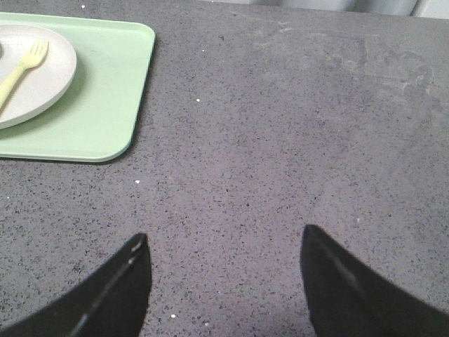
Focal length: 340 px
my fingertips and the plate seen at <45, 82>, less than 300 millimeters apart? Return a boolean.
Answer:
False
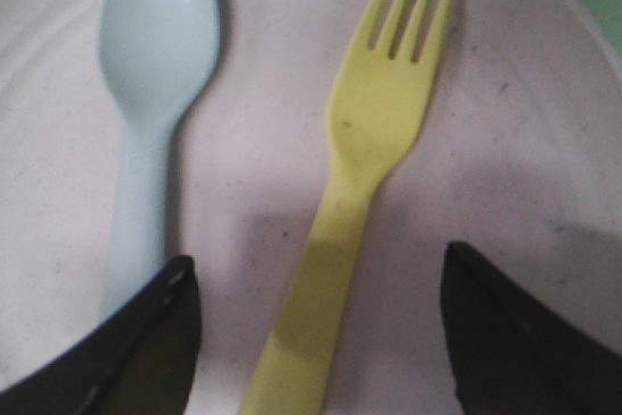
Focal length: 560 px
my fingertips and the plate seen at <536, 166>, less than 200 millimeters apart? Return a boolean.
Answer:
True
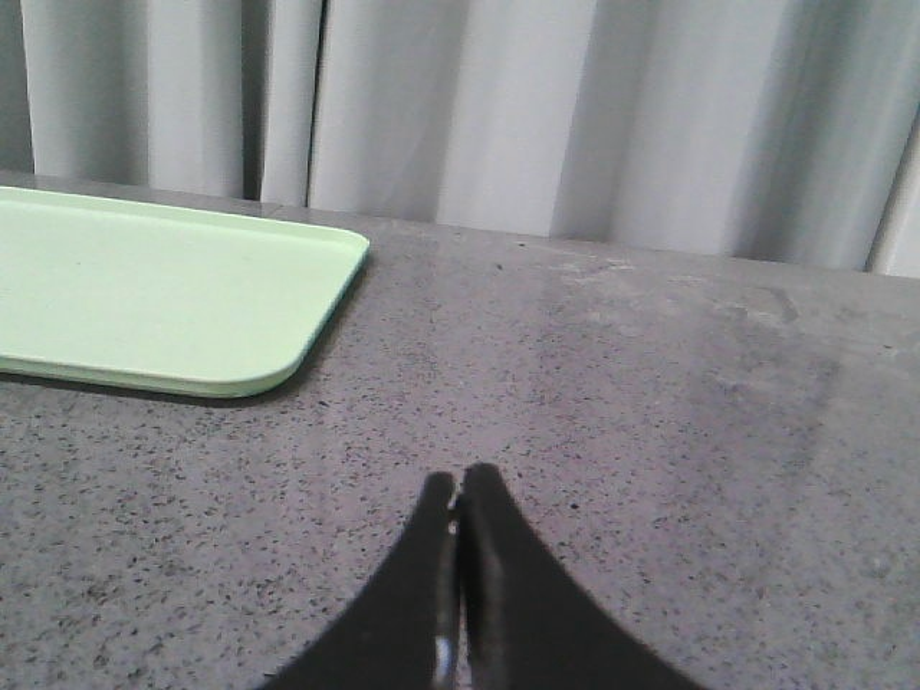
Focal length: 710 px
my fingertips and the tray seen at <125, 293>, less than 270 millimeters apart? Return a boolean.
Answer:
False
